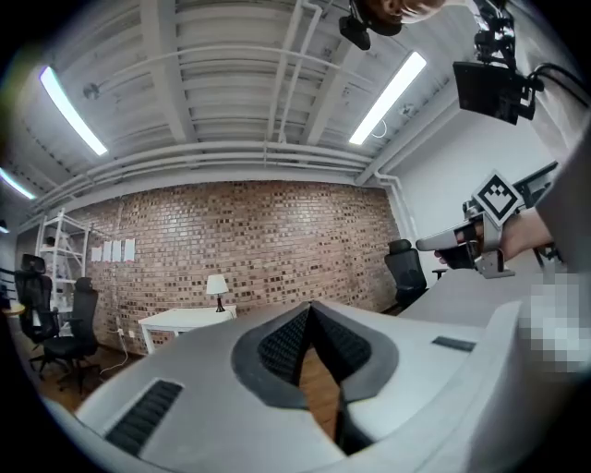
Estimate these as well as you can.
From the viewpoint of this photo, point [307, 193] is 1.97 m away.
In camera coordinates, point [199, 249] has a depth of 1.38 m.
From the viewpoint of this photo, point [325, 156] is 1.90 m away.
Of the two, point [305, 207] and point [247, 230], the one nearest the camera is point [247, 230].
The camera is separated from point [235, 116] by 1.29 m.
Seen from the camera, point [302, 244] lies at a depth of 1.75 m.
